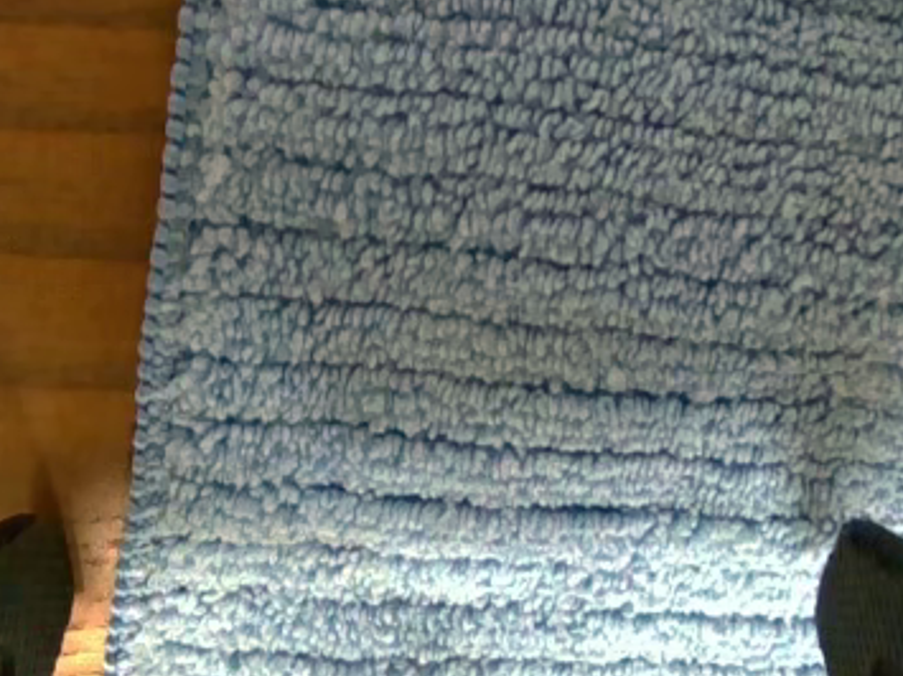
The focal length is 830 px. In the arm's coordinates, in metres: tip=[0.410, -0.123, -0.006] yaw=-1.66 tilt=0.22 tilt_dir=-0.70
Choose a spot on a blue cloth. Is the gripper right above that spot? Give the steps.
Blue cloth: pixel (698, 245)
Where the gripper would land: (424, 545)
Error right in the image ≈ 0.030 m
Error up in the image ≈ 0.037 m
Image right, in the arm's axes = (cos(yaw), sin(yaw)) = (cos(-1.66), sin(-1.66)) = (-0.089, -0.996)
Image up, in the arm's axes = (-sin(yaw), cos(yaw)) = (0.996, -0.089)
Move = error right × image right + error up × image up = 0.030 × (-0.089, -0.996) + 0.037 × (0.996, -0.089) = (0.034, -0.033) m
Goal = tip + move = (0.410, -0.123) + (0.034, -0.033) = (0.444, -0.156) m
Distance to move = √(0.034² + (-0.033)²) = 0.047 m
Lined up (within 0.02 m)? 0.047 ≥ 0.02, so no
